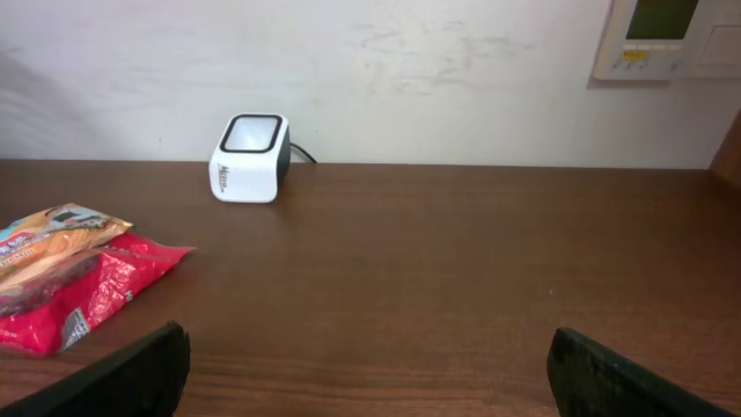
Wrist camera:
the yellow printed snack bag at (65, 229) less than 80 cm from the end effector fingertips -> Yes
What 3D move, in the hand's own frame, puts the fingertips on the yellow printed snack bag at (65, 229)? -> Left by 29.9 cm / down by 10.1 cm / forward by 25.0 cm
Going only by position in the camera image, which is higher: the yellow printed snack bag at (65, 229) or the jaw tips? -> The yellow printed snack bag at (65, 229)
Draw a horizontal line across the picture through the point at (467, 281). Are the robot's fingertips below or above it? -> Below
